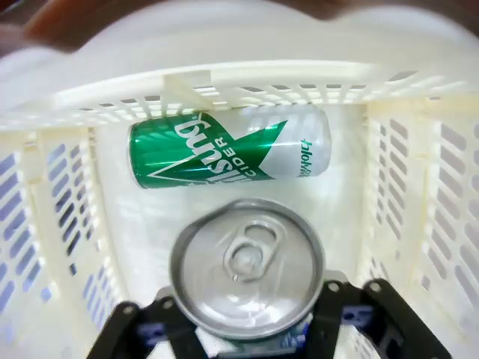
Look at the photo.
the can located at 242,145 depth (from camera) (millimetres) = 167
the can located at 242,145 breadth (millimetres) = 48
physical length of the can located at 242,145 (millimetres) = 135
